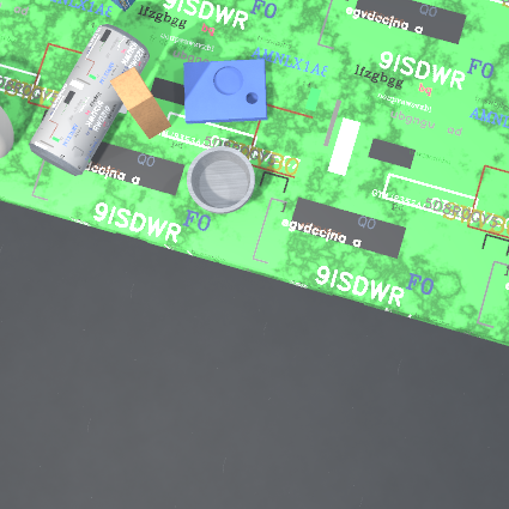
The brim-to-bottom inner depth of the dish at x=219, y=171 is 19 mm.
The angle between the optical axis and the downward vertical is 11°.
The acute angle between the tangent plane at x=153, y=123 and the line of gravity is 0°.
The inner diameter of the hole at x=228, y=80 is 28 mm.
